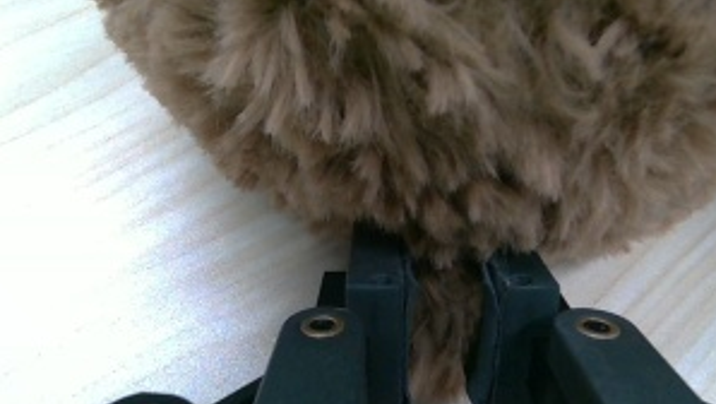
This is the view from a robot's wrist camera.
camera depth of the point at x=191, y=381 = 10 centimetres
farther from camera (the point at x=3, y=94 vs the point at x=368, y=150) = The point at x=3, y=94
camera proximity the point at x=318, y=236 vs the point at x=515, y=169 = The point at x=515, y=169
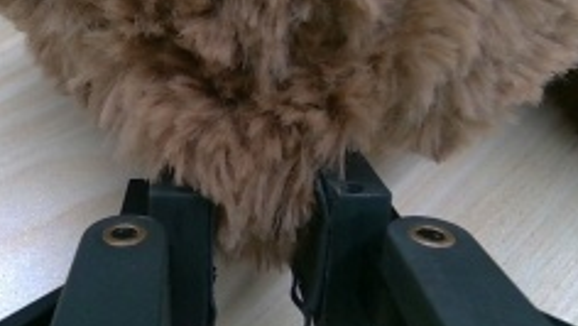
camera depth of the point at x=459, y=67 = 8 centimetres
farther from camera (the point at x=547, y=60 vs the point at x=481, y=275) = The point at x=547, y=60
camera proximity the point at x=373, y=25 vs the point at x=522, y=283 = The point at x=373, y=25
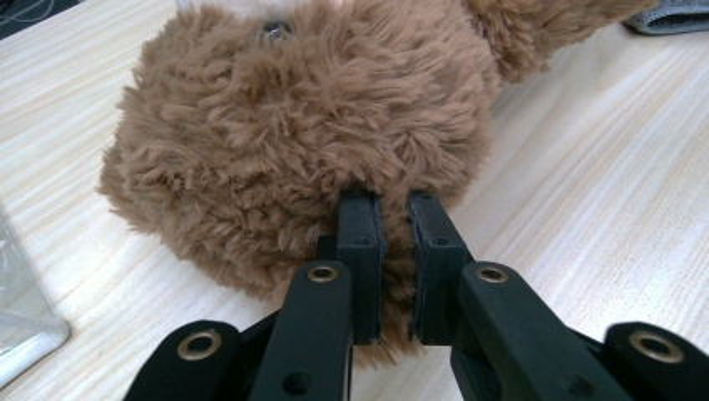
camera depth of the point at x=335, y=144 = 10 centimetres
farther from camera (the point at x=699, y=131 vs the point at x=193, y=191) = The point at x=699, y=131
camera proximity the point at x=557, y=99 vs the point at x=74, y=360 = The point at x=74, y=360
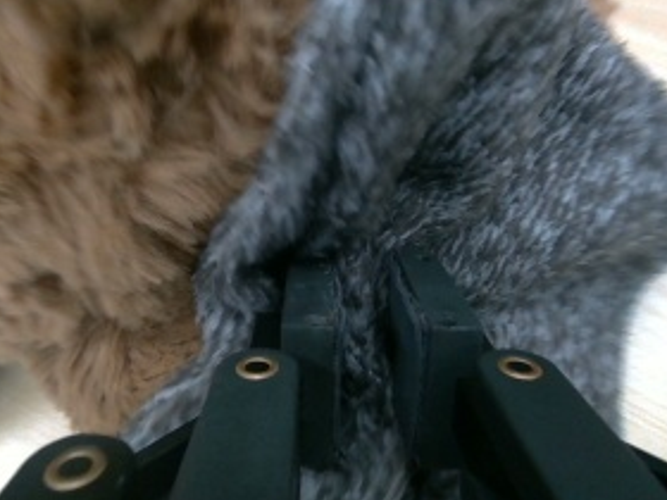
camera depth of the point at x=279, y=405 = 6 centimetres
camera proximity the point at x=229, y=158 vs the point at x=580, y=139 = The point at x=229, y=158
